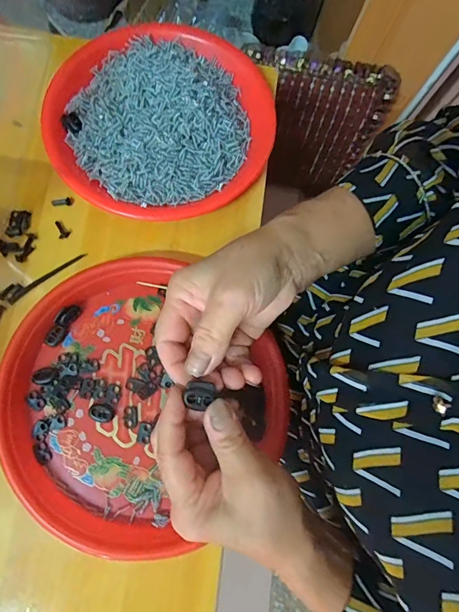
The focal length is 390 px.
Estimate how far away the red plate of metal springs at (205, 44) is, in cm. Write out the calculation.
Opposite edges: (41, 121), (275, 121)
True span parallel to the image plane ~ 23.7 cm
Span in the image = 275 - 41 = 234 px
Depth = focal length * true span / span in the image = 390 * 23.7 / 234 = 39.5 cm
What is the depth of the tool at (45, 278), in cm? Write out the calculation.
Opposite edges: (8, 303), (83, 253)
True span parallel to the image plane ~ 8.6 cm
Span in the image = sqrt((83 - 8)**2 + (303 - 253)**2) = 90 px
Depth = focal length * true span / span in the image = 390 * 8.6 / 90 = 37.3 cm
